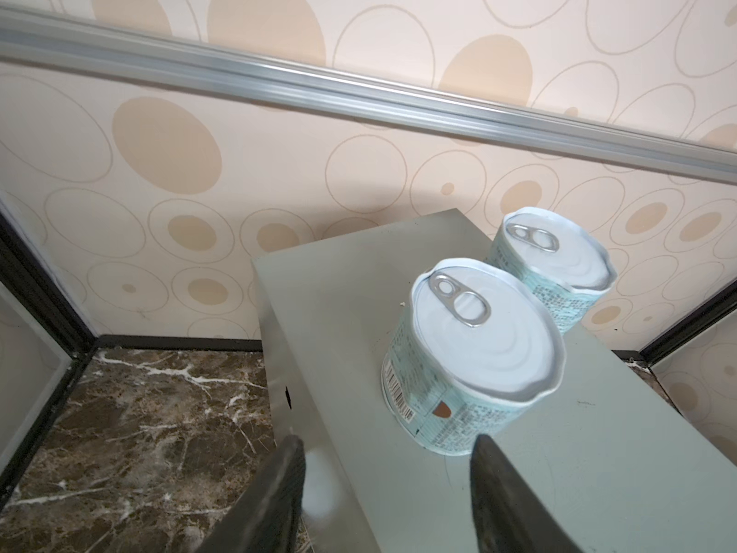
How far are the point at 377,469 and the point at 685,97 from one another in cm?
50.4

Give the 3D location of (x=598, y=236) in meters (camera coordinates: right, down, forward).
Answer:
(0.383, -0.062, 0.492)

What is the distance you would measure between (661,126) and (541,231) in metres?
0.34

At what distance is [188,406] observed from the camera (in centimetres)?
48.9

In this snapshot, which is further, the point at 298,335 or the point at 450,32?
the point at 450,32

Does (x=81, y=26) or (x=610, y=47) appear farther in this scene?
(x=610, y=47)

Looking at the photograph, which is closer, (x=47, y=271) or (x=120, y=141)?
(x=120, y=141)

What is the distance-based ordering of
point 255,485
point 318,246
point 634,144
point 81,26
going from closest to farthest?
point 255,485 → point 318,246 → point 81,26 → point 634,144

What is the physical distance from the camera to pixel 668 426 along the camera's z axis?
0.616 ft

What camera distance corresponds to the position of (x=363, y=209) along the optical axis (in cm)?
43.0

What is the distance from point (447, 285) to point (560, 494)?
0.12 m

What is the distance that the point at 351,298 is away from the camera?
0.21 m

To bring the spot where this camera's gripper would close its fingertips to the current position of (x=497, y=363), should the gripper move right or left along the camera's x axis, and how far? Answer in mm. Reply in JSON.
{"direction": "right", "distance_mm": 50}

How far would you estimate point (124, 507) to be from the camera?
401 mm

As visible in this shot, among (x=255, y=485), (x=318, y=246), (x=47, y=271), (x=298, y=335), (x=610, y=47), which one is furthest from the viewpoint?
(x=47, y=271)

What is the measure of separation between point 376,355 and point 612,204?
1.554 ft

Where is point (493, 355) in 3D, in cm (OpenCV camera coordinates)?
(5.4, 3.2, 13.0)

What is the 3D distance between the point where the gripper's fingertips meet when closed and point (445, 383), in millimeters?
40

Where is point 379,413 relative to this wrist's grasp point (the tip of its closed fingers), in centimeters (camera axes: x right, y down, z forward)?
(0.2, 1.8, 7.3)

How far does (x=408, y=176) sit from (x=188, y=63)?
248mm

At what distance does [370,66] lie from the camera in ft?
1.02

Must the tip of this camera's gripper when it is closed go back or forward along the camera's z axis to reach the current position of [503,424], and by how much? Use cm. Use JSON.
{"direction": "forward", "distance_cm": 3.6}

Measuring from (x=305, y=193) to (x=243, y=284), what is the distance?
0.636 ft

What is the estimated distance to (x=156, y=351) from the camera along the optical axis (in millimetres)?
539

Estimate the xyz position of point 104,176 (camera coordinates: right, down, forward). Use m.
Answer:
(-0.305, -0.109, 0.377)

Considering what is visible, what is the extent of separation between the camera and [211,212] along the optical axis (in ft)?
1.38

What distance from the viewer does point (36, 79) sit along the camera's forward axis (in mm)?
309
